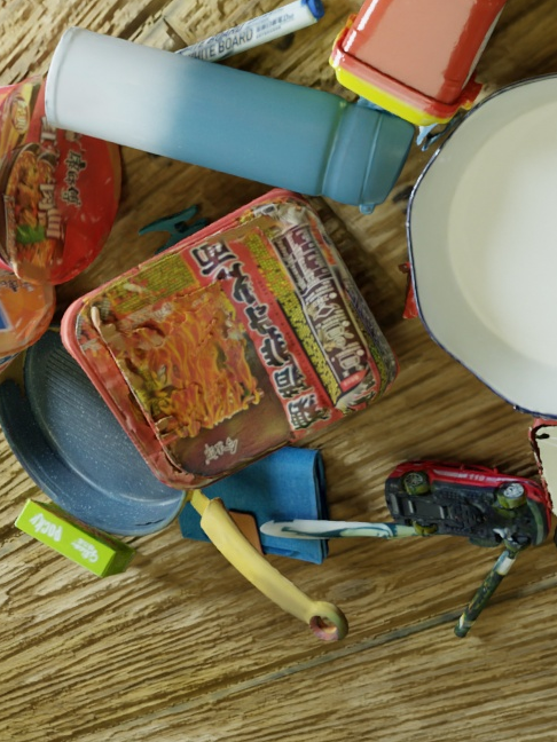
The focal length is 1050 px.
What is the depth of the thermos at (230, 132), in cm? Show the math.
Edge pixels: (48, 69), (402, 169)
True size across the view ≈ 22.5 cm
Size in pixels = √((402 - 48)² + (169 - 69)²) = 368 px
Distance = focal length · true size / size in pixels = 1050 · 22.5 / 368 = 64.2 cm
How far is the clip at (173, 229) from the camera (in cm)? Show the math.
Edge pixels: (140, 235), (199, 204)
True size across the view ≈ 4.8 cm
Size in pixels = √((199 - 140)² + (235 - 204)²) = 67 px
Distance = focal length · true size / size in pixels = 1050 · 4.8 / 67 = 75.2 cm
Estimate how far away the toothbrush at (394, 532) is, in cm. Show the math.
Edge pixels: (259, 528), (500, 537)
True size across the view ≈ 18.6 cm
Size in pixels = √((500 - 259)² + (537 - 528)²) = 241 px
Distance = focal length · true size / size in pixels = 1050 · 18.6 / 241 = 81.0 cm
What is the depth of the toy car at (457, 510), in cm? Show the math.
Edge pixels: (384, 482), (551, 525)
True size across the view ≈ 12.5 cm
Size in pixels = √((551 - 384)² + (525 - 482)²) = 172 px
Distance = focal length · true size / size in pixels = 1050 · 12.5 / 172 = 76.3 cm
